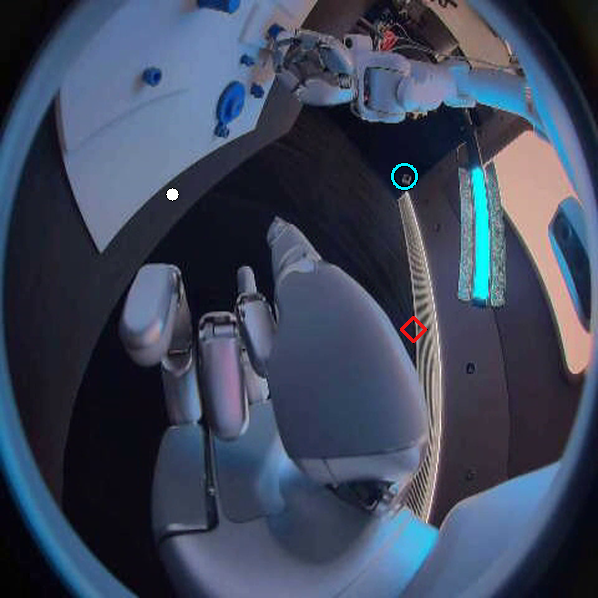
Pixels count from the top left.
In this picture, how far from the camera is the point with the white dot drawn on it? 0.22 m
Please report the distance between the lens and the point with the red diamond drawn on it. 1.40 m
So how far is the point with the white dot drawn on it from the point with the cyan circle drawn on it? 3.39 m
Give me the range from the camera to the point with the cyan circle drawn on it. 2.30 m
